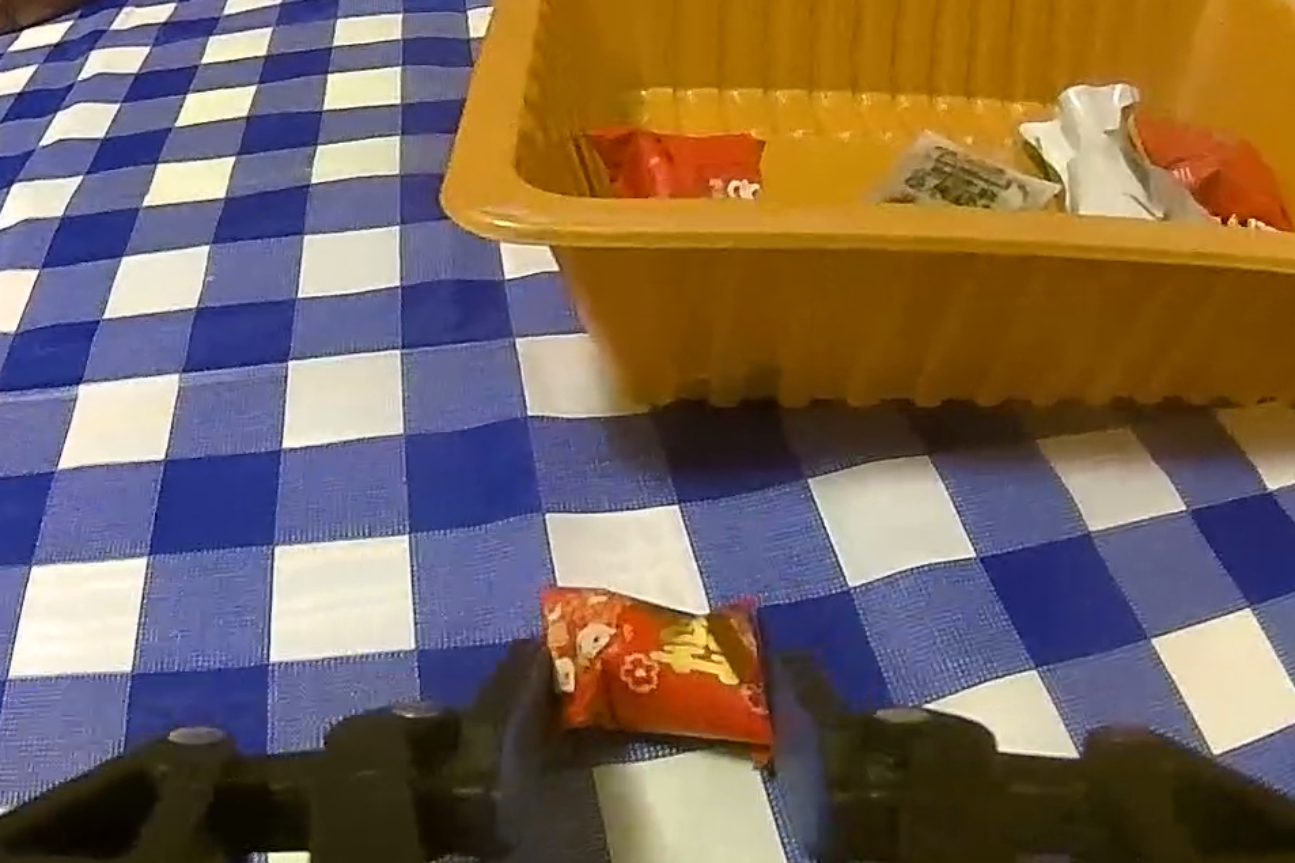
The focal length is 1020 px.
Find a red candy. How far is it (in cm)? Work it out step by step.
Position in the image: (635, 669)
Edge pixels: (651, 734), (662, 608)
Size in pixels = sqrt((662 - 651)^2 + (734 - 608)^2) = 126 px
Real size: about 2.0 cm
Depth = focal length * real size / size in pixels = 1020 * 2.0 / 126 = 16.2 cm
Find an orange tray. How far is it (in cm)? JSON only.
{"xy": [830, 31], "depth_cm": 32.3}
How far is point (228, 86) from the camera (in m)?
0.335
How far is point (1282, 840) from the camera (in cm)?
7.1
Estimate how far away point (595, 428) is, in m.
0.217
